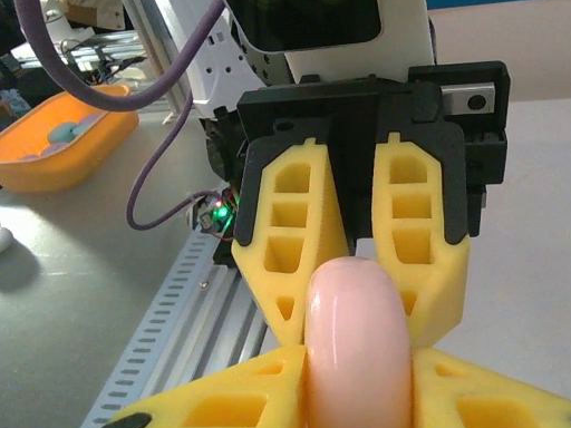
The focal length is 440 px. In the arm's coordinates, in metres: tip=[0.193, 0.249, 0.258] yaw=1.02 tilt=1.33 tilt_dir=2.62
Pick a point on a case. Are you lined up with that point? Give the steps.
Case: pixel (358, 373)
Where the gripper would land if lowered straight down: (359, 368)
Error right in the image ≈ 0.002 m
Error up in the image ≈ -0.008 m
Image right, in the arm's axes = (cos(yaw), sin(yaw)) = (cos(1.02), sin(1.02)) = (0.523, 0.852)
Image up, in the arm's axes = (-sin(yaw), cos(yaw)) = (-0.852, 0.523)
Move = error right · image right + error up · image up = 0.002 · (0.523, 0.852) + (-0.008) · (-0.852, 0.523) = (0.008, -0.002) m
Target = tip + move = (0.193, 0.249) + (0.008, -0.002) = (0.201, 0.247) m
Distance to move = √(0.008² + (-0.002)²) = 0.008 m
Lined up (within 0.02 m)? 0.008 < 0.02, so yes
